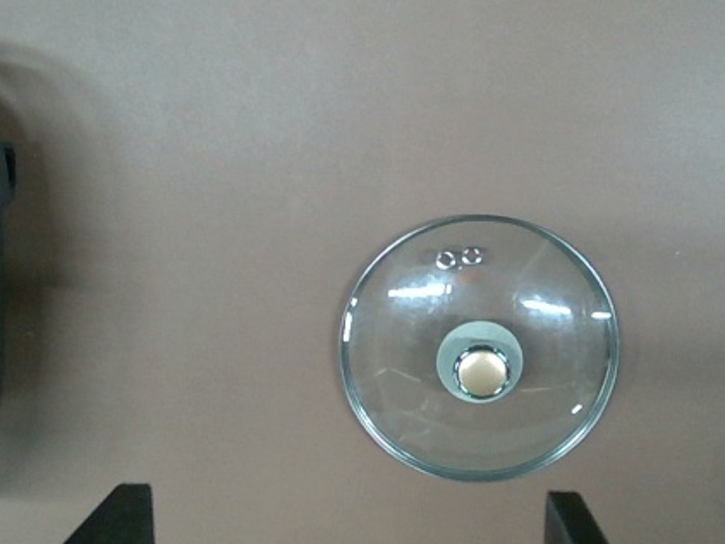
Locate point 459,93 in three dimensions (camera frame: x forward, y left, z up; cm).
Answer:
(54.4, -8.0, 14.7)

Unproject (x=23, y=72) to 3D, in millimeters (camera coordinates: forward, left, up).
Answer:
(571, 285, 168)

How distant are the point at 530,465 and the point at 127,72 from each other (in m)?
0.488

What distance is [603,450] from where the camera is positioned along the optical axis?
0.585 meters

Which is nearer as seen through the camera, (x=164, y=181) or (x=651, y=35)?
(x=651, y=35)

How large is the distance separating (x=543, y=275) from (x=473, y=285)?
2.39 inches

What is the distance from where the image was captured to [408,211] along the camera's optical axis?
1.852 feet

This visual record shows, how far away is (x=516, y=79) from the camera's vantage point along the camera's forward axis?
1.766 ft

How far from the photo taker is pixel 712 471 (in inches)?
22.81

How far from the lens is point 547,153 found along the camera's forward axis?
546mm

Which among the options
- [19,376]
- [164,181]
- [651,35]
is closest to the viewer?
[651,35]

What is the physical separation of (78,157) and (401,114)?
10.99 inches

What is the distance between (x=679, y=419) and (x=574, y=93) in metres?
0.299

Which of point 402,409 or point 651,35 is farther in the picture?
point 402,409

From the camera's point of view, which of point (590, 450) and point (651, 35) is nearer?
point (651, 35)

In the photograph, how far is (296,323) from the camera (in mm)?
590

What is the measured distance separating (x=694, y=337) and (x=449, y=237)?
0.754 feet

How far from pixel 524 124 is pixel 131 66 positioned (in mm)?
331

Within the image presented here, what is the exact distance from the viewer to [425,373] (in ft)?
1.925

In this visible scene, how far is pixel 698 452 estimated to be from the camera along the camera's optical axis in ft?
1.895

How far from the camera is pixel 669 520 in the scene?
1.938 ft

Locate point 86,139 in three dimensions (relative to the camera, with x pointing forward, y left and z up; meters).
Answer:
(0.577, 0.234, 0.113)

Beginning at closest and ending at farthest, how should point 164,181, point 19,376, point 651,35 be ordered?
point 651,35 < point 164,181 < point 19,376
